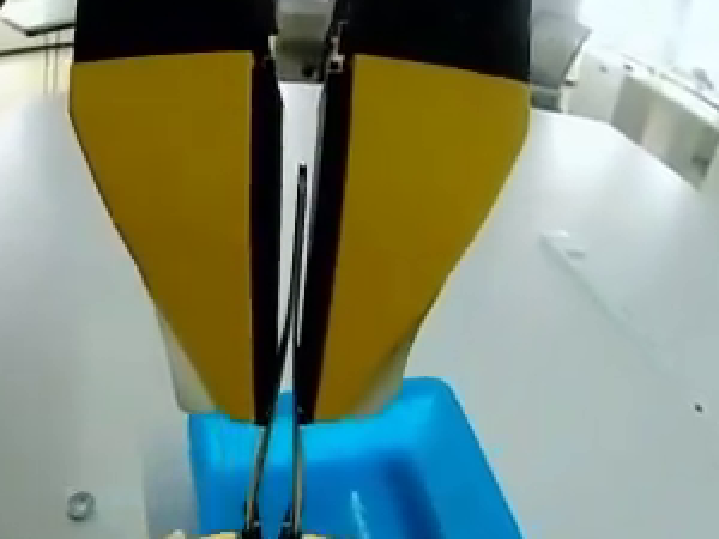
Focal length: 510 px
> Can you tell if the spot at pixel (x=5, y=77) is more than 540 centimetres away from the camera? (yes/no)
No.
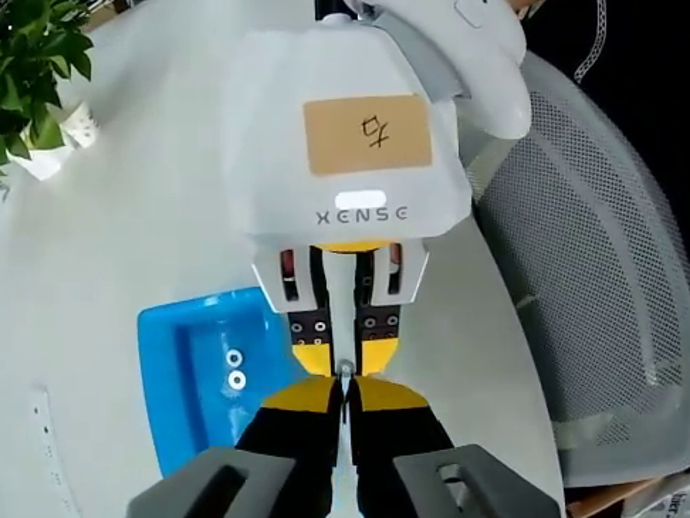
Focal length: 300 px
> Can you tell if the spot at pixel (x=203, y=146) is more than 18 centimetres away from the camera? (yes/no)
Yes.
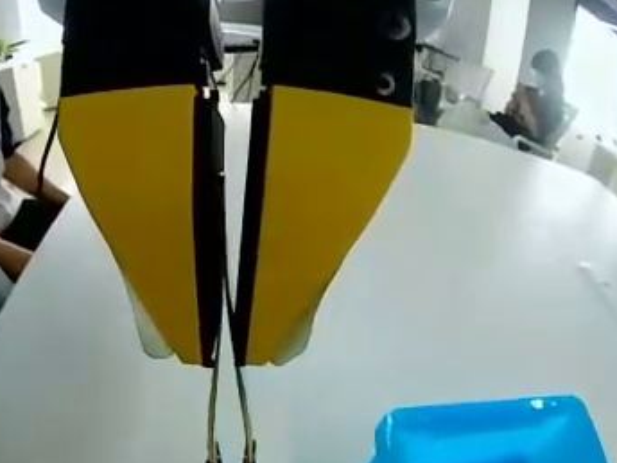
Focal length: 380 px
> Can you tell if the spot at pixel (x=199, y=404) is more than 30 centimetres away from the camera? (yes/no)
No.
